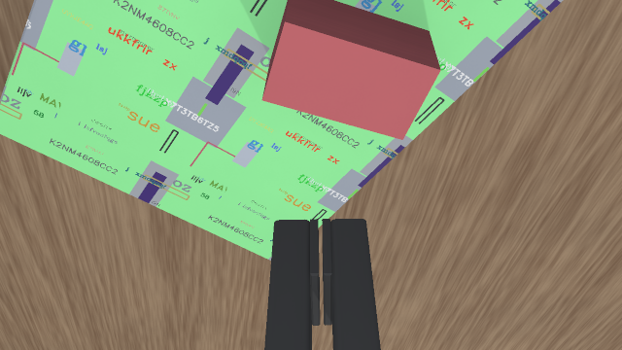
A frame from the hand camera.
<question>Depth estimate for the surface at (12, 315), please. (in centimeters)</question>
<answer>39.9cm</answer>
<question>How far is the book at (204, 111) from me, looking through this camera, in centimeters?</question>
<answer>23.5cm</answer>
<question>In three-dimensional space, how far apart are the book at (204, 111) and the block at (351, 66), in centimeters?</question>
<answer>8.3cm</answer>
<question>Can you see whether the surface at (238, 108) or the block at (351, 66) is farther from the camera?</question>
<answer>The surface at (238, 108)</answer>
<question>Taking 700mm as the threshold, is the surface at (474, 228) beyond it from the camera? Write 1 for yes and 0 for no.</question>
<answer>0</answer>
